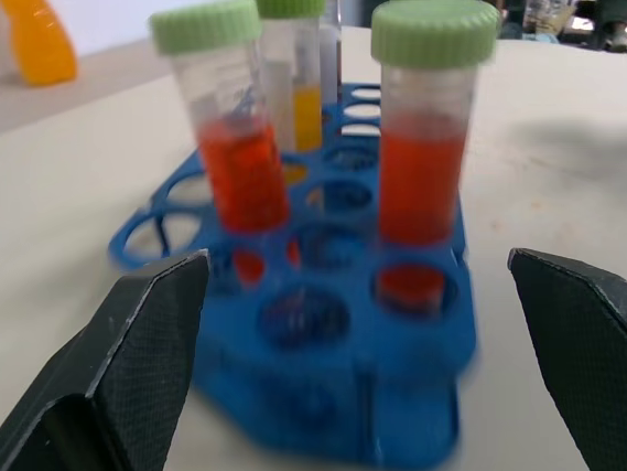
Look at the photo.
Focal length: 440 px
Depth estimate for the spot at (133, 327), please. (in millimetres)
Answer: I'd estimate 66 millimetres.
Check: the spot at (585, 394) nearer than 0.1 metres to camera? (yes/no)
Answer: Yes
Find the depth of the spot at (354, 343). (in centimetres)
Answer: It's 11.8 centimetres away.
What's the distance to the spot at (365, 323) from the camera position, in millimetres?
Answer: Maybe 123 millimetres.
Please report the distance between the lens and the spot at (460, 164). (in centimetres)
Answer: Roughly 14.2 centimetres from the viewpoint.
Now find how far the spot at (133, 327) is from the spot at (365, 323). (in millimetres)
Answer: It's about 72 millimetres.
